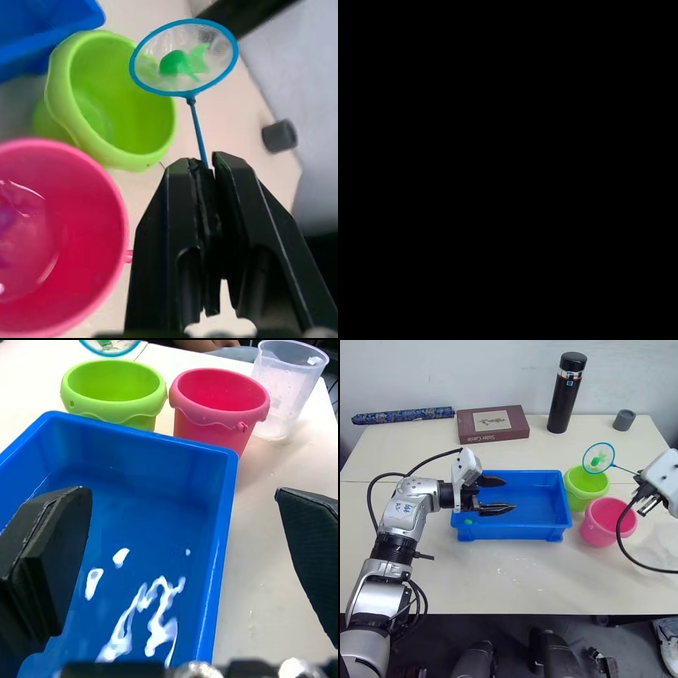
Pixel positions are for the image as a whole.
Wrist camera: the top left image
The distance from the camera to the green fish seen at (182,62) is 18.7 centimeters.
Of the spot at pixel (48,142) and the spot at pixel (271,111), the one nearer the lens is the spot at pixel (48,142).
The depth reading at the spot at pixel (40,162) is 18.4 centimeters.
